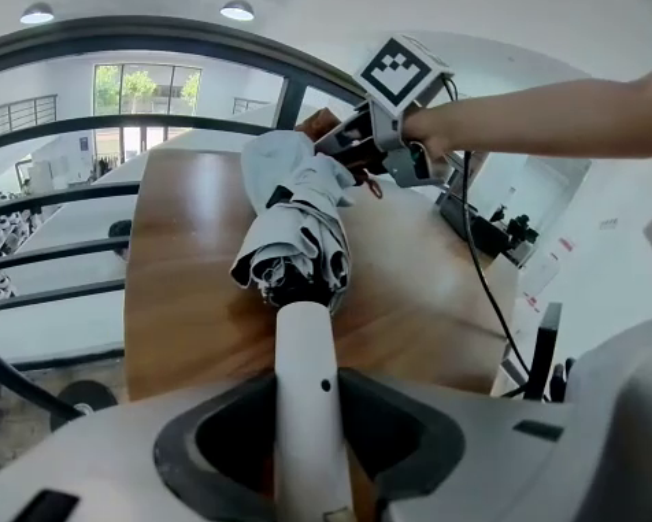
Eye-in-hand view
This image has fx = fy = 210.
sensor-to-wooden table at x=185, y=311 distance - 12 centimetres.
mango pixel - Not visible.
